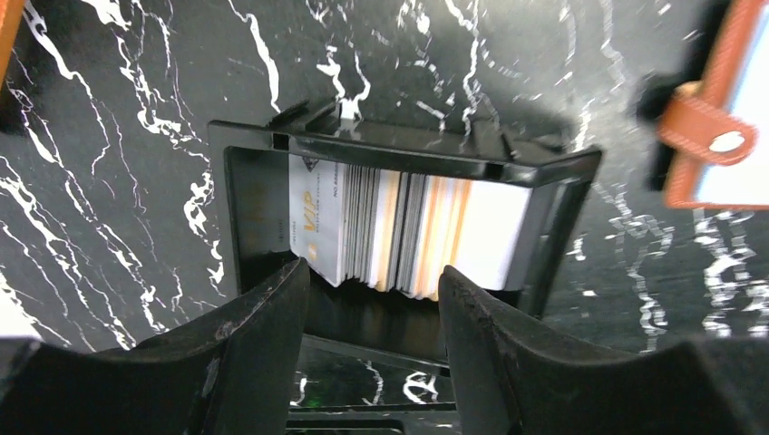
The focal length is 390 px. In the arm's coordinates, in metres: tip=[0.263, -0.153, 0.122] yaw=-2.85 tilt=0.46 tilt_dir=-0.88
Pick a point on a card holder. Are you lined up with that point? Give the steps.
Card holder: pixel (714, 117)
Spot straight below the gripper: (397, 197)
Gap right in the image ≈ 0.141 m
Gap up in the image ≈ 0.049 m
Image right, in the arm's axes = (cos(yaw), sin(yaw)) = (cos(-2.85), sin(-2.85)) = (-0.958, -0.287)
Image up, in the arm's axes = (-sin(yaw), cos(yaw)) = (0.287, -0.958)
Move = gap right × image right + gap up × image up = 0.141 × (-0.958, -0.287) + 0.049 × (0.287, -0.958) = (-0.121, -0.087) m
Target = tip + move = (0.263, -0.153) + (-0.121, -0.087) = (0.142, -0.240) m
Distance to move = √((-0.121)² + (-0.087)²) = 0.149 m
Lined up (within 0.02 m)? 0.149 ≥ 0.02, so no
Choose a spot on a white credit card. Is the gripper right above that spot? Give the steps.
White credit card: pixel (316, 176)
Spot straight below the gripper: (397, 197)
Gap right in the image ≈ -0.051 m
Gap up in the image ≈ 0.004 m
Image right, in the arm's axes = (cos(yaw), sin(yaw)) = (cos(-2.85), sin(-2.85)) = (-0.958, -0.287)
Image up, in the arm's axes = (-sin(yaw), cos(yaw)) = (0.287, -0.958)
Move = gap right × image right + gap up × image up = -0.051 × (-0.958, -0.287) + 0.004 × (0.287, -0.958) = (0.050, 0.011) m
Target = tip + move = (0.263, -0.153) + (0.050, 0.011) = (0.313, -0.142) m
Distance to move = √(0.050² + 0.011²) = 0.051 m
Lined up (within 0.02 m)? 0.051 ≥ 0.02, so no
